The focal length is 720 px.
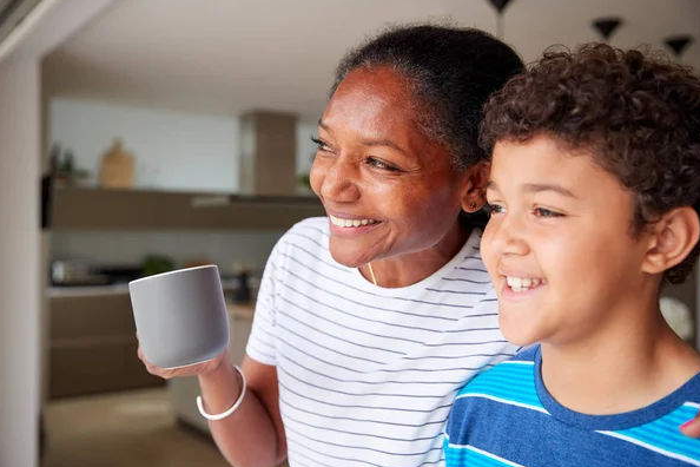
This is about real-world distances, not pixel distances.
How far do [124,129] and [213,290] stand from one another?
21.9ft

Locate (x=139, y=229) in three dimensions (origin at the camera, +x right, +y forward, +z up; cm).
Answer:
(-199, 677, 4)

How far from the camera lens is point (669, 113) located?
2.14 feet

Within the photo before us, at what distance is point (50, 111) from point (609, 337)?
6294 millimetres

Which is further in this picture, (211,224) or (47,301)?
(211,224)

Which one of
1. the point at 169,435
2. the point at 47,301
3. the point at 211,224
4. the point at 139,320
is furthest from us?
the point at 211,224

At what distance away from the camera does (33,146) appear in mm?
3785

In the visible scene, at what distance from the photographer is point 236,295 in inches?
203

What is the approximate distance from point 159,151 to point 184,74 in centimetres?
201

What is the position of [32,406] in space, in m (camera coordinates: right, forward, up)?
(-1.67, 3.76, -0.91)

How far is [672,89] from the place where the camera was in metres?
0.67

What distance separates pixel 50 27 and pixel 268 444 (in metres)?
2.52

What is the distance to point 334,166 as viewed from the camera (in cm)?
88

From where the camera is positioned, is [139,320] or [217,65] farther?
[217,65]

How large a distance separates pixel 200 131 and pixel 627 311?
7240 mm

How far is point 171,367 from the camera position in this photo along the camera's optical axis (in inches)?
34.9

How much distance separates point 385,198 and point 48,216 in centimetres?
342

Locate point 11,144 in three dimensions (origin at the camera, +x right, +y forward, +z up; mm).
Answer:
(-1762, 3721, 463)

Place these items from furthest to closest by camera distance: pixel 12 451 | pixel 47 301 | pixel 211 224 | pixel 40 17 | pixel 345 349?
pixel 211 224 > pixel 47 301 > pixel 12 451 > pixel 40 17 > pixel 345 349

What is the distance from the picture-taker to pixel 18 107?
12.4 ft

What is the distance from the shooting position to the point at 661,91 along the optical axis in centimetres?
67

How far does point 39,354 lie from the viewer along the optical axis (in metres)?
3.88

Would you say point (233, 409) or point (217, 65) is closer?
point (233, 409)
